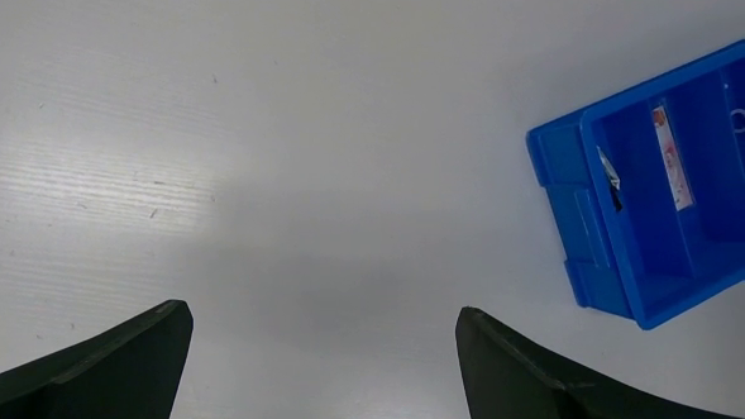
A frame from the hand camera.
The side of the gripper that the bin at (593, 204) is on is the right.
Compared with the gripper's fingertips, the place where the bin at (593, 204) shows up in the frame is higher.
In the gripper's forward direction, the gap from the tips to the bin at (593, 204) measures 21.5 centimeters.
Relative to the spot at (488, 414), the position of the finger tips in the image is higher.
